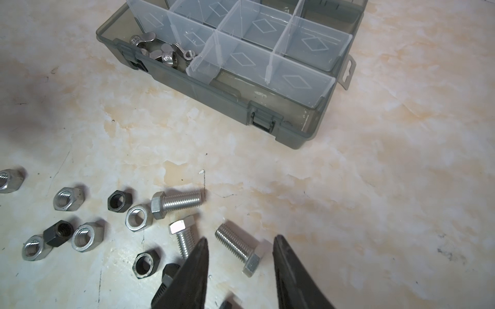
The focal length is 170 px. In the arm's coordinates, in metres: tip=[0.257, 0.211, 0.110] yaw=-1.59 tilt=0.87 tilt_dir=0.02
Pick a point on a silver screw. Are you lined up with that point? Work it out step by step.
Silver screw: pixel (250, 254)
Spot straight below the gripper: (243, 235)
Error right in the image ≈ 0.006 m
Error up in the image ≈ -0.014 m
Image right, in the arm's axes = (cos(yaw), sin(yaw)) = (cos(-1.59), sin(-1.59)) = (-0.019, -1.000)
Image up, in the arm's axes = (-sin(yaw), cos(yaw)) = (1.000, -0.019)
Move = error right · image right + error up · image up = 0.006 · (-0.019, -1.000) + (-0.014) · (1.000, -0.019) = (-0.014, -0.006) m
Target = tip + move = (0.257, 0.211) + (-0.014, -0.006) = (0.243, 0.205) m
Length of the move = √((-0.014)² + (-0.006)²) = 0.015 m
Lined up (within 0.02 m)? 0.015 < 0.02, so yes
